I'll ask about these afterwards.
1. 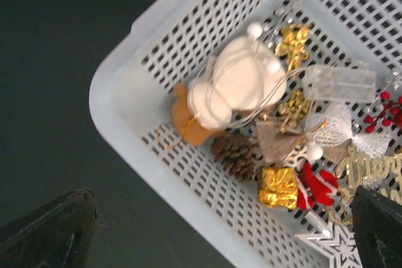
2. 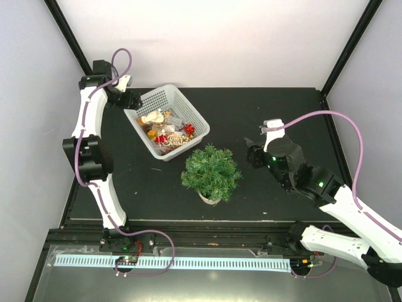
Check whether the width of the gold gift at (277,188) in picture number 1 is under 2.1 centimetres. No
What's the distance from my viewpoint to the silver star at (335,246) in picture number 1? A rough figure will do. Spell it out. Twenty-seven centimetres
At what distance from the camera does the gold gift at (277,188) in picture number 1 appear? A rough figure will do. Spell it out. Twenty-five centimetres
